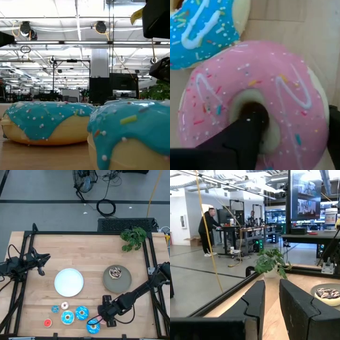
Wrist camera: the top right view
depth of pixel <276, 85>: 80 mm
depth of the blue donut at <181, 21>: 94 mm
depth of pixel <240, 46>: 88 mm
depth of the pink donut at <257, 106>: 89 mm
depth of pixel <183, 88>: 129 mm
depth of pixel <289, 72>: 80 mm
